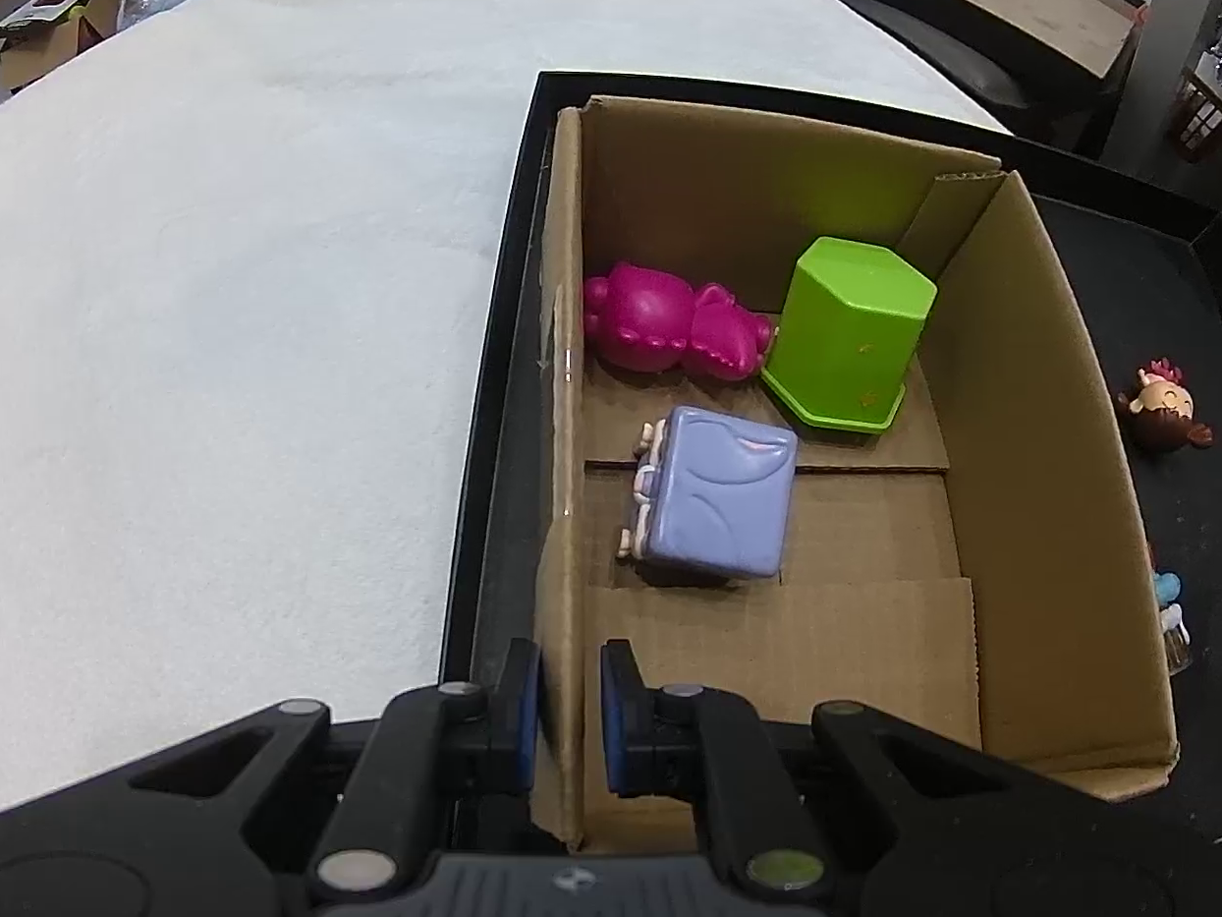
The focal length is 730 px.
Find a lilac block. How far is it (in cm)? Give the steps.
Position in the image: (713, 480)
Edges: (697, 570), (725, 415)
Size in pixels = sqrt((725 - 697)^2 + (570 - 415)^2) = 158 px
Actual size: about 4.5 cm
Depth = focal length * actual size / size in pixels = 730 * 4.5 / 158 = 20.8 cm
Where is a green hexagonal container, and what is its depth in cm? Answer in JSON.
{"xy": [855, 312], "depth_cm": 21.2}
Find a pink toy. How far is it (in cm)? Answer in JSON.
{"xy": [647, 320], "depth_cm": 23.7}
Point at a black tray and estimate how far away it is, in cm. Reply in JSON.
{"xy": [1155, 271], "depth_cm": 30.9}
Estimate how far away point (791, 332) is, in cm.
23.4
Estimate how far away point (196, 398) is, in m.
0.274
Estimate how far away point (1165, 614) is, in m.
0.221
